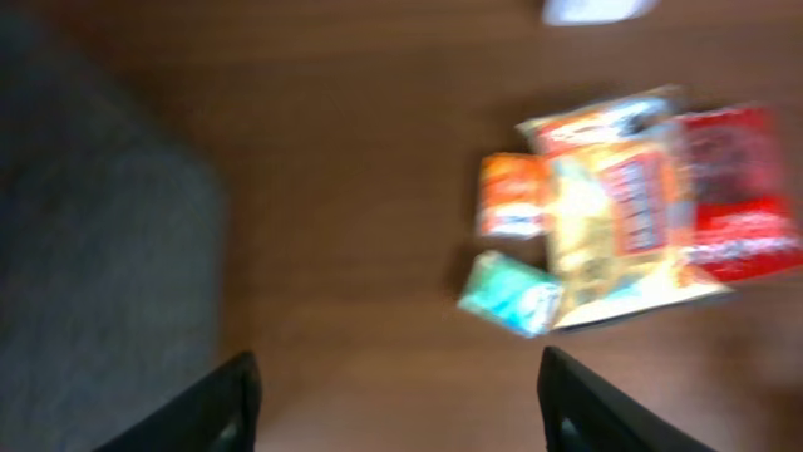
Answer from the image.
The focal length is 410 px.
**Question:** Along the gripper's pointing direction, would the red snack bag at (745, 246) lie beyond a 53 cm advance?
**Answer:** No.

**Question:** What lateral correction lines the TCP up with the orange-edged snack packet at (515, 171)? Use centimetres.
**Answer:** 10.6 cm to the right.

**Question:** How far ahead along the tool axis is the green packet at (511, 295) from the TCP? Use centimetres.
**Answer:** Around 23.4 cm.

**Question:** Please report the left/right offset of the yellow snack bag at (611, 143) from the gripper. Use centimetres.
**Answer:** 18.3 cm to the right.

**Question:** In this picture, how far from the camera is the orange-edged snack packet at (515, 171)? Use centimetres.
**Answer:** Around 38.7 cm.

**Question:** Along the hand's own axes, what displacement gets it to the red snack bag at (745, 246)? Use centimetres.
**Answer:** 29.9 cm to the right, then 9.8 cm down, then 23.8 cm forward.

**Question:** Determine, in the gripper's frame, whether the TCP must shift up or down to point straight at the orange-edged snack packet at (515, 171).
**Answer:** Down.

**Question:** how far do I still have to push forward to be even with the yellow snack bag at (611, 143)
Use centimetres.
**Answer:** Around 28.2 cm.

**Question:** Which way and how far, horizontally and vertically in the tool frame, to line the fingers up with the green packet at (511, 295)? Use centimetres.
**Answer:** 9.8 cm to the right, then 14.6 cm down.

